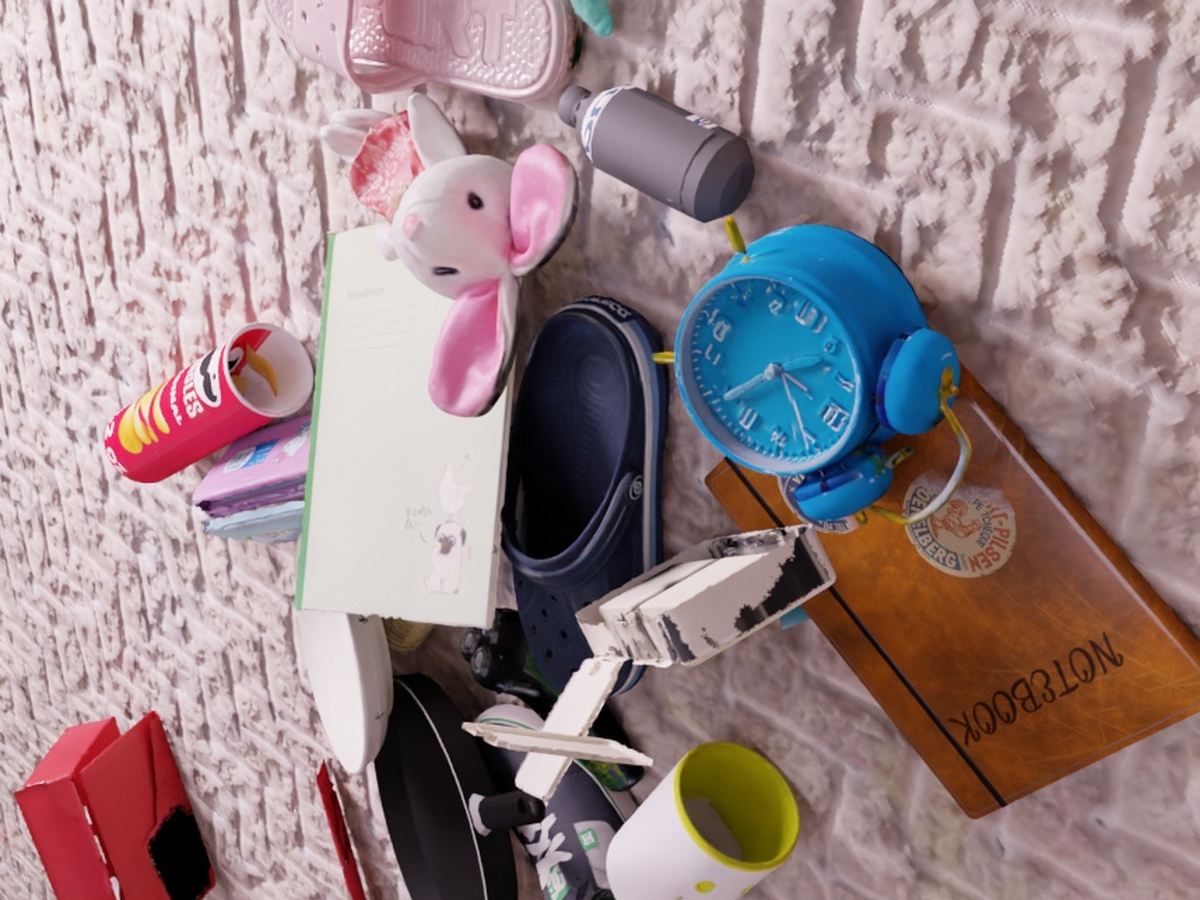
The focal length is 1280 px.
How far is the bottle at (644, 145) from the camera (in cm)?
64.9
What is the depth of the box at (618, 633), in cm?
65.4
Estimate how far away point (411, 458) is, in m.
0.79
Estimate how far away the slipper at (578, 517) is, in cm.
75.4
